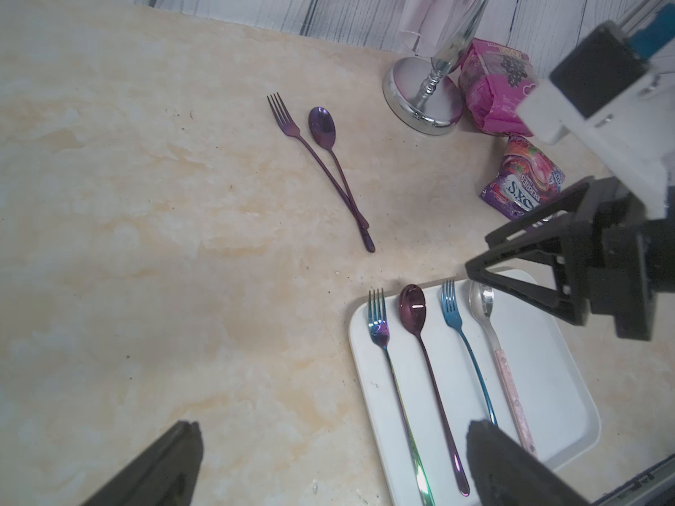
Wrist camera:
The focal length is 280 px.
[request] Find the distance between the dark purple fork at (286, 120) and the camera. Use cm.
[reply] around 37.2 cm
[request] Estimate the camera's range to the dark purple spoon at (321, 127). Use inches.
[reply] around 14.9 in
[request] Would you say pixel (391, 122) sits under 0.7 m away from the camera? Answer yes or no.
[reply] yes
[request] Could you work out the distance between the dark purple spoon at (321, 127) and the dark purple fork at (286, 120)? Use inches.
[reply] around 1.9 in
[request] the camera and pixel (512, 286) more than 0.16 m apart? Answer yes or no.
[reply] yes
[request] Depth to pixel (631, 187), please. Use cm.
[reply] around 15.5 cm
